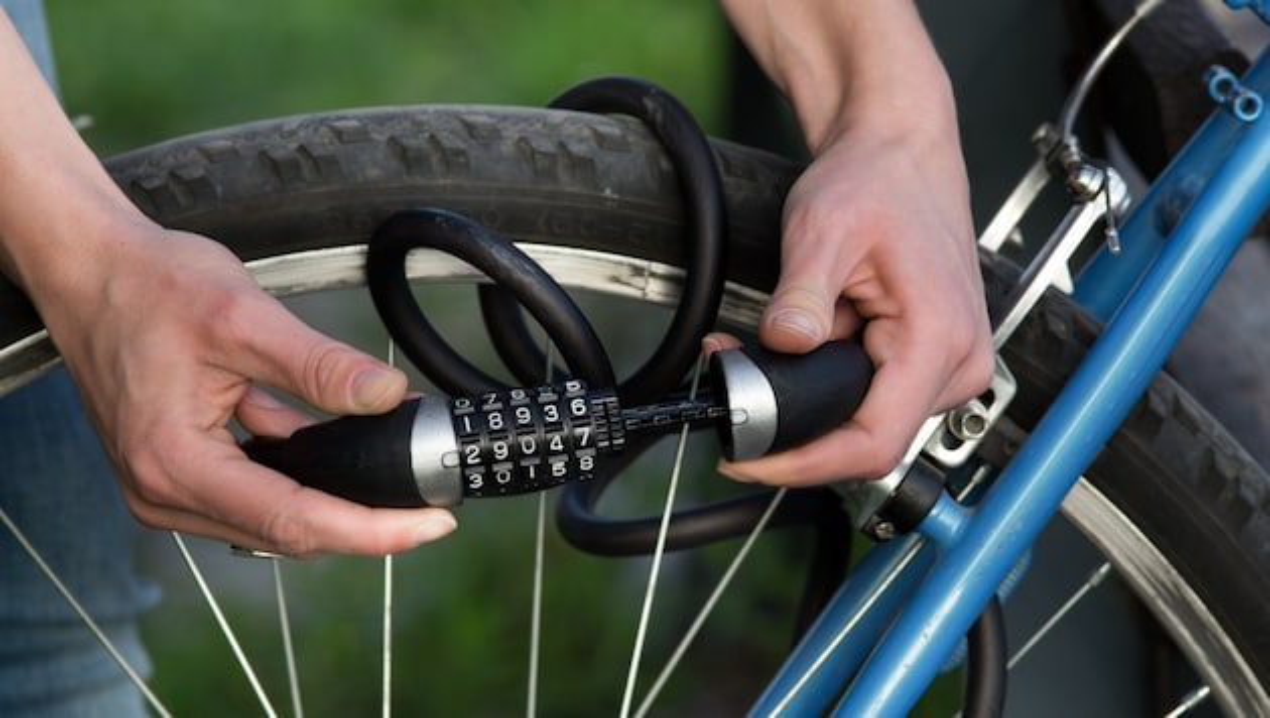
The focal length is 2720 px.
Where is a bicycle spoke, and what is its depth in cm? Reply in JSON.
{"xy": [1061, 614], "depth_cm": 107.0}
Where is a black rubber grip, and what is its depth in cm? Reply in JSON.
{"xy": [349, 456], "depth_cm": 80.9}
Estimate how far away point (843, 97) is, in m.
0.97
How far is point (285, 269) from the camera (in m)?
0.93
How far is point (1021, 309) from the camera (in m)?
0.95
